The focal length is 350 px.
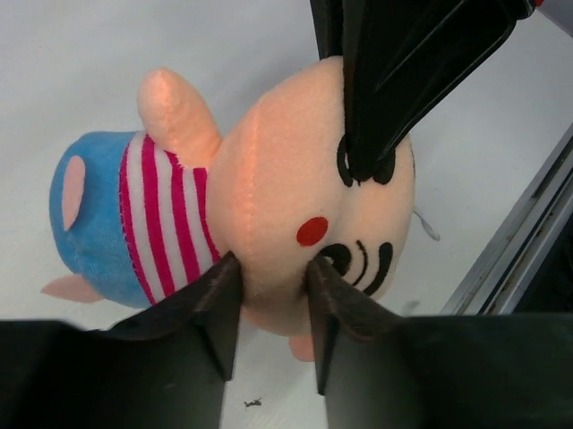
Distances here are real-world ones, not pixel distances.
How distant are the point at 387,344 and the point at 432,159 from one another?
32.1cm

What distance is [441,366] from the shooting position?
0.108 ft

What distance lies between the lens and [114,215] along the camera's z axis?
0.138 m

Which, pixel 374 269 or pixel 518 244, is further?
pixel 518 244

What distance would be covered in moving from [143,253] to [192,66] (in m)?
0.234

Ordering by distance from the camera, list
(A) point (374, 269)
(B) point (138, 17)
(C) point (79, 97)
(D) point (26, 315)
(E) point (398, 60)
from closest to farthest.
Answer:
(E) point (398, 60)
(A) point (374, 269)
(D) point (26, 315)
(C) point (79, 97)
(B) point (138, 17)

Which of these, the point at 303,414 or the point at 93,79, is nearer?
the point at 303,414

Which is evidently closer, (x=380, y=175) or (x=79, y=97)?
(x=380, y=175)

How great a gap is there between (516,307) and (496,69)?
25.2cm

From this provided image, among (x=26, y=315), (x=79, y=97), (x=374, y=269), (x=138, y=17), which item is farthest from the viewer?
(x=138, y=17)

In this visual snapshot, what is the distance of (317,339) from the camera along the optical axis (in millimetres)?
125

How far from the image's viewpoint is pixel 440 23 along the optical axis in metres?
0.121

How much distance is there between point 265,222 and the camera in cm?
11.7

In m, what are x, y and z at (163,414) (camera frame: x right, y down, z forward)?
(-0.024, 0.038, 0.067)

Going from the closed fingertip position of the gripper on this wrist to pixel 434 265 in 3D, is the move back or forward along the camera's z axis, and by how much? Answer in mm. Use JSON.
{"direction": "forward", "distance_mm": 151}

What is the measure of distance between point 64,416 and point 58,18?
381 millimetres

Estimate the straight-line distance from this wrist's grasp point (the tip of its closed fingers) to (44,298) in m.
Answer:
0.197

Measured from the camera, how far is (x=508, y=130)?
35.4 centimetres

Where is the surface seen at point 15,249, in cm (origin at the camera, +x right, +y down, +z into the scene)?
(-19.8, 2.2, 25.1)

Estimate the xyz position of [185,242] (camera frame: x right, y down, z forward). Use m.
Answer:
(-0.040, 0.009, 0.137)

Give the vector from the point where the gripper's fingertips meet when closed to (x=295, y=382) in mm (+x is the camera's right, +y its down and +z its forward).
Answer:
(10, 104, 107)

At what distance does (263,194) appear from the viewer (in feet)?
0.376

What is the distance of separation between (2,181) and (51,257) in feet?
0.237

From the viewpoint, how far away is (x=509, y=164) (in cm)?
34.3

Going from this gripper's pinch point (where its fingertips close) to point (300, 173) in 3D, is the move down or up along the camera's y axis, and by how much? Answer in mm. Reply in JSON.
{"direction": "up", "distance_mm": 31}

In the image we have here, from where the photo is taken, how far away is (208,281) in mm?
107

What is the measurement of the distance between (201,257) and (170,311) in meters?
0.057
